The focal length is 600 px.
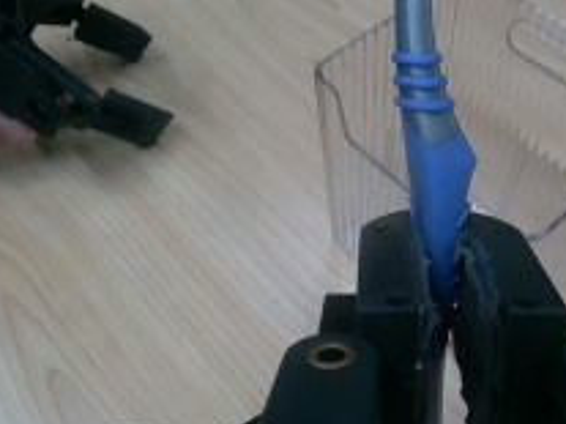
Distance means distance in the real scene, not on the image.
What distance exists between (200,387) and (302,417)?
0.213 metres

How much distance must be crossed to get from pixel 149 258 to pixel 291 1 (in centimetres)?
24.1

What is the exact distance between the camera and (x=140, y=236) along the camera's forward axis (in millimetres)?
321

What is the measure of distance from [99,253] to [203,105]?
11.9cm

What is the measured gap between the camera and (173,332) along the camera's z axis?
0.927 feet

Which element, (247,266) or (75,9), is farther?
(75,9)

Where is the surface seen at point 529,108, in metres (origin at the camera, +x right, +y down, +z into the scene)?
(0.111, -0.047, 0.257)

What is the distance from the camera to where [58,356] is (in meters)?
0.280

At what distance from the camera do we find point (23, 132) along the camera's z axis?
0.326m

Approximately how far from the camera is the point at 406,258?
0.087m

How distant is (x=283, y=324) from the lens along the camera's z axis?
11.04 inches

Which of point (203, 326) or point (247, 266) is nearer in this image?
point (203, 326)

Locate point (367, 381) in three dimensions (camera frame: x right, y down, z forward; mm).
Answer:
(10, 19, 66)

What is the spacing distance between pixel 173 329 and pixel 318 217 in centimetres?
9.4

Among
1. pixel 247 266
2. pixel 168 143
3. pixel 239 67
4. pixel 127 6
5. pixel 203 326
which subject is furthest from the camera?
pixel 127 6

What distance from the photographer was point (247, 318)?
28.4 cm

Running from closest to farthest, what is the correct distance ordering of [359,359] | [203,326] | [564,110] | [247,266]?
[359,359] < [564,110] < [203,326] < [247,266]

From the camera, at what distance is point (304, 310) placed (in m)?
0.283

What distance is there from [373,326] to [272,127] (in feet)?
0.986

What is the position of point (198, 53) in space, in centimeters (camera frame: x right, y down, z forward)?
(-5.5, -10.6, 41.9)

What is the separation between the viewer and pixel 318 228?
31.6cm

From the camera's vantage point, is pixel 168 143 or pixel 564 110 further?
pixel 168 143

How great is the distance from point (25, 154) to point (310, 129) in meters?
0.162
